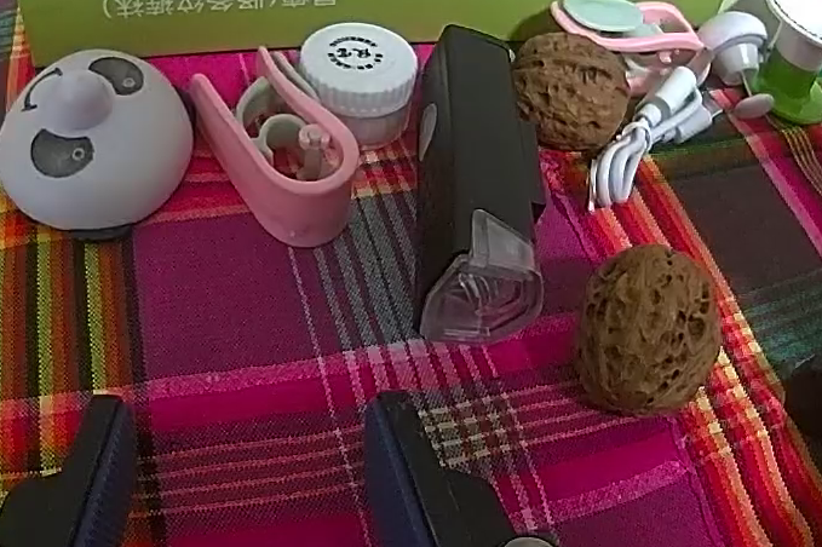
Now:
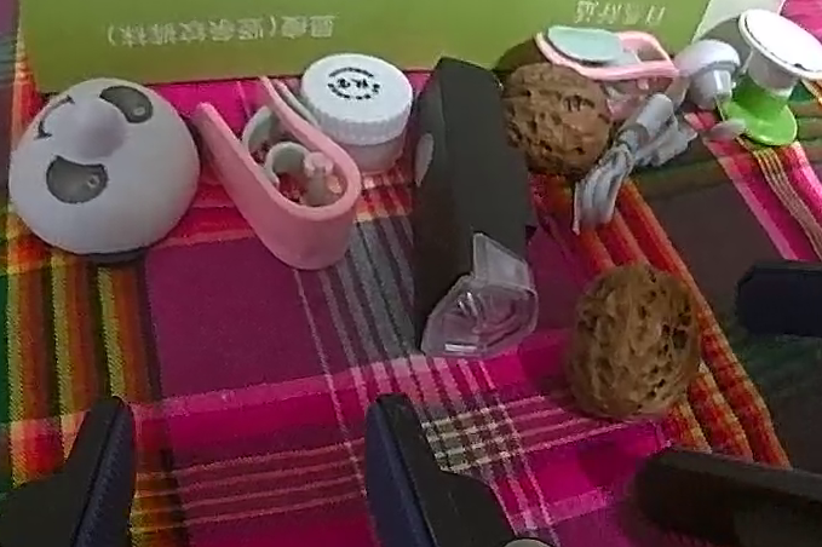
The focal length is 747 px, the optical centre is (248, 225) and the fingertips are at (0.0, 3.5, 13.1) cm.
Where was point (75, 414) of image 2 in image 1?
[56, 395]
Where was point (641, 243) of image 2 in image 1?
[659, 223]
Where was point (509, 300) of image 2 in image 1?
[512, 282]
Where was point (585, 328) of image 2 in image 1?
[594, 312]
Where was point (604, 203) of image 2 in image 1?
[622, 181]
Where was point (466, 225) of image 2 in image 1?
[467, 201]
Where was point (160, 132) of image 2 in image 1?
[150, 104]
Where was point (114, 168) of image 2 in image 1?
[100, 141]
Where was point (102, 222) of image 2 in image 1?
[87, 196]
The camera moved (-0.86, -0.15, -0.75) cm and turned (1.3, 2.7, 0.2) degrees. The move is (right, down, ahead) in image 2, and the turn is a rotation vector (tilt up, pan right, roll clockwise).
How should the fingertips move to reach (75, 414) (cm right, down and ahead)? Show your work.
In image 1: (56, 395)
Lens distortion: small
Corrected for the turn = (56, 395) rotated by (-1.3, -2.7, -0.2) degrees = (17, 416)
Disparity in x = 17 - 75 = -58 px
Pixels from centre = 17 - 248 = -231 px
Depth = (focal length * move right - pixels from centre * move ahead) / disparity = (747 * (-0.86) - (-231) * (-0.75)) / (-58) = (-642.42 - 173.25) / (-58) = -815.67 / (-58) = 14.1 cm
Right of the camera ≈ -3.4 cm
Down from the camera ≈ 3.7 cm
Offset = (right, down, depth) - fingertips = (-3.4, 3.7, 14.1) - (0.0, 3.5, 13.1) = (-3.4, 0.2, 1.0) cm
Between the fingers? maybe
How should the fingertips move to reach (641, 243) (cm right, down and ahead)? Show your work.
In image 1: (659, 223)
Lens distortion: too large to triangulate
Depth by eye ≈ 16.7 cm
Right of the camera ≈ 9.7 cm
Down from the camera ≈ 0.5 cm
Offset = (right, down, depth) - fingertips = (9.7, 0.5, 16.7) - (0.0, 3.5, 13.1) = (9.7, -3.0, 3.6) cm
Between the fingers? no
